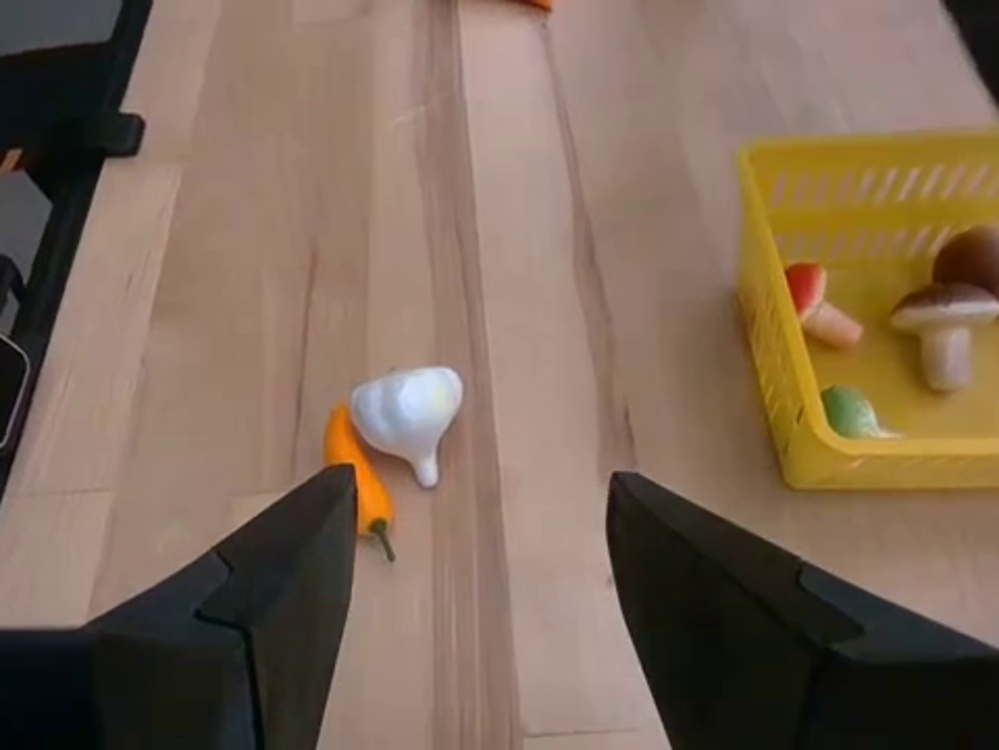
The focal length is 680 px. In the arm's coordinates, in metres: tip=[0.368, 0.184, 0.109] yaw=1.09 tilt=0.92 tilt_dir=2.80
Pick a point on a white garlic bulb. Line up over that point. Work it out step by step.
White garlic bulb: pixel (406, 413)
Spot straight below the gripper: (529, 637)
Gap right in the picture ≈ -0.032 m
Gap up in the picture ≈ 0.062 m
Picture right, in the arm's axes = (cos(yaw), sin(yaw)) = (cos(1.09), sin(1.09)) = (0.462, 0.887)
Picture up, in the arm's axes = (-sin(yaw), cos(yaw)) = (-0.887, 0.462)
Move = gap right · picture right + gap up · picture up = -0.032 · (0.462, 0.887) + 0.062 · (-0.887, 0.462) = (-0.070, 0.000) m
New position = tip + move = (0.368, 0.184) + (-0.070, 0.000) = (0.298, 0.184) m
Length of the move = √((-0.070)² + 0.000²) = 0.070 m
Already lined up (within 0.02 m)? 0.070 ≥ 0.02, so no
